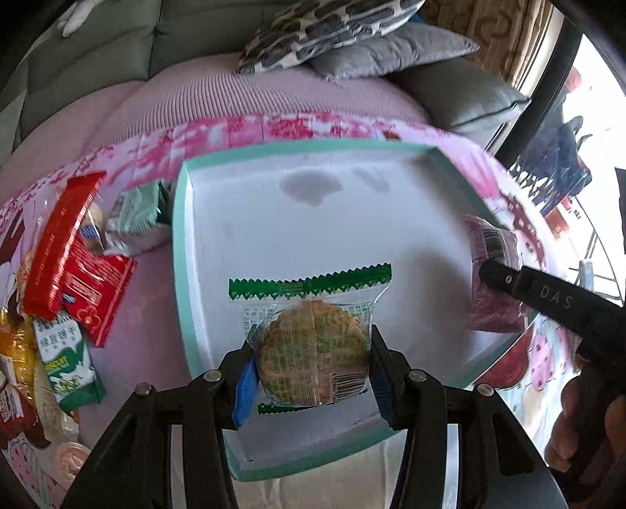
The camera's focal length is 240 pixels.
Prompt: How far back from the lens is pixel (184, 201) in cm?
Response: 16.0 cm

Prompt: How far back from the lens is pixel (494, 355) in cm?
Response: 13.4 cm

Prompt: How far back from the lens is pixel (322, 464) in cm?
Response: 8.8 cm

